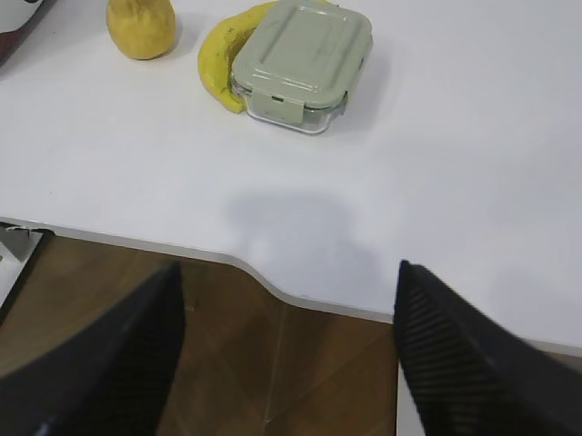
From the lens, point (511, 323) is about 12.7 inches away.
The depth of point (309, 150) is 16.0 inches.
As the crow flies, point (309, 150) to point (515, 351) is 13.3 inches.
Seen from the camera, point (376, 26) lies at a depth of 20.4 inches.
The range from the camera to point (515, 351) is 3.1 inches.
